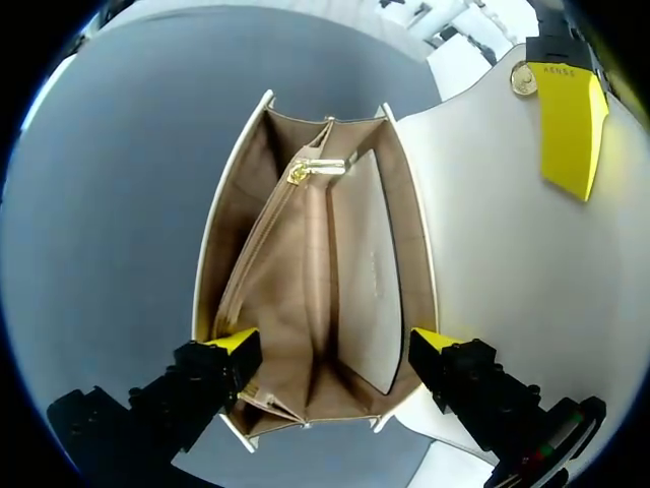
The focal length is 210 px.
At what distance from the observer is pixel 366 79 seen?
0.853 ft

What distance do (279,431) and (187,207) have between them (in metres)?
0.25

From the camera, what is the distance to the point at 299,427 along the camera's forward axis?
0.583 feet

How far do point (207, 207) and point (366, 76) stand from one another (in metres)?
0.31

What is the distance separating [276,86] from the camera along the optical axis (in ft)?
0.65

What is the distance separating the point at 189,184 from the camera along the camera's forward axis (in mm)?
157

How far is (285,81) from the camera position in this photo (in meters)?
0.20

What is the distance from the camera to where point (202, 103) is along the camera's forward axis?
0.16m

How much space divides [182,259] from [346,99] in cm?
27.4

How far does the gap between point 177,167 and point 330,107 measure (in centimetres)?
19.1

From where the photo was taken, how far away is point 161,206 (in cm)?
14.4

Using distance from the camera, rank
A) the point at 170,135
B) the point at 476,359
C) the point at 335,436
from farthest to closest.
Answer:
the point at 335,436 → the point at 170,135 → the point at 476,359

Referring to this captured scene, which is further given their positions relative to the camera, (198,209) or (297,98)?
(297,98)

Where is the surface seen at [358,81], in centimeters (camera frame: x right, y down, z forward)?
(3.3, -26.0, 25.2)

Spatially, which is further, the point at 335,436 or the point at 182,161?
the point at 335,436

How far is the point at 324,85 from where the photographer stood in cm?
22.6

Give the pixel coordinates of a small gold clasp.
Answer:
(525, 77)

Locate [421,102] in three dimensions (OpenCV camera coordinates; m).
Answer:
(0.164, -0.287, 0.314)
